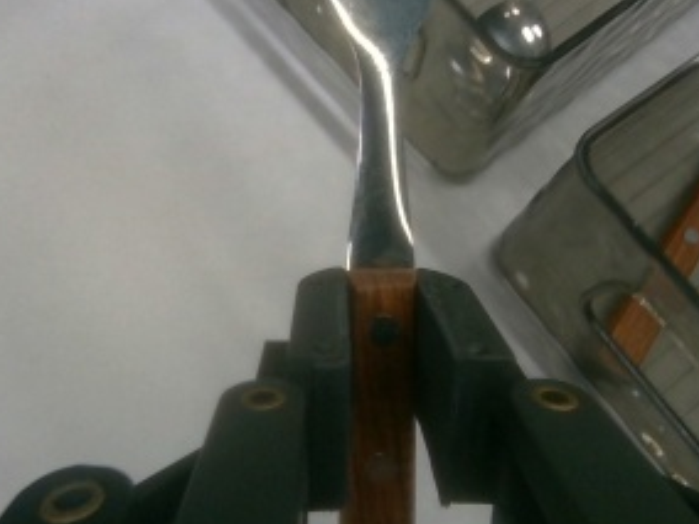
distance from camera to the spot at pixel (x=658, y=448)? 18.2 centimeters
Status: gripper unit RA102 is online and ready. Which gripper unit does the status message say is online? The gripper unit that is online is RA102.
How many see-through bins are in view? Two bins.
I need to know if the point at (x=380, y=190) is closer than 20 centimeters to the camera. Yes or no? Yes
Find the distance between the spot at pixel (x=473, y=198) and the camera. 21.6 centimeters
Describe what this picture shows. A black gripper holds a metal utensil by its wooden handle above a white surface, with two grey see-through bins holding other items nearby.
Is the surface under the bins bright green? No, it's white.
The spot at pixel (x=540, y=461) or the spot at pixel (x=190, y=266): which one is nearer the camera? The spot at pixel (x=540, y=461)
